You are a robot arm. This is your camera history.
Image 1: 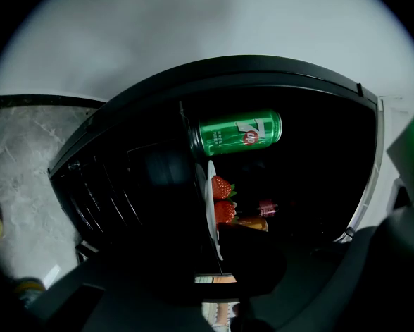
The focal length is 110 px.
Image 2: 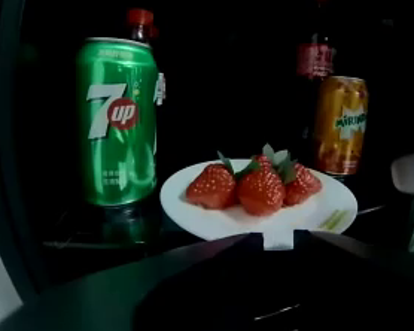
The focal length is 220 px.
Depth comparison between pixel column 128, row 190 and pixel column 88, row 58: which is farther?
Pixel column 128, row 190.
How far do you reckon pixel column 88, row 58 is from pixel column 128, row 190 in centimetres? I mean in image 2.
Roughly 8.8 cm.
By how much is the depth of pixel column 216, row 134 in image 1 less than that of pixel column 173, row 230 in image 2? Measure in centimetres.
2.3 cm.
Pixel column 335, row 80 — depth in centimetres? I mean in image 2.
Roughly 19.7 cm.
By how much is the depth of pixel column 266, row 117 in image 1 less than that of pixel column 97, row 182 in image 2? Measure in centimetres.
3.6 cm.
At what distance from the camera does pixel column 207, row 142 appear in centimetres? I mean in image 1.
Roughly 12.7 cm.
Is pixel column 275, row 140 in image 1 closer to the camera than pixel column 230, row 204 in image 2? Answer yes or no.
Yes.
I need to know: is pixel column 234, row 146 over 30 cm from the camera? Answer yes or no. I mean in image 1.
No.
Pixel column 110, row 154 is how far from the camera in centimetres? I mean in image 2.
Roughly 14.8 cm.
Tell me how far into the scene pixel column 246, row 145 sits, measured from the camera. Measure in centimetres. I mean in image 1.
Roughly 12.9 cm.
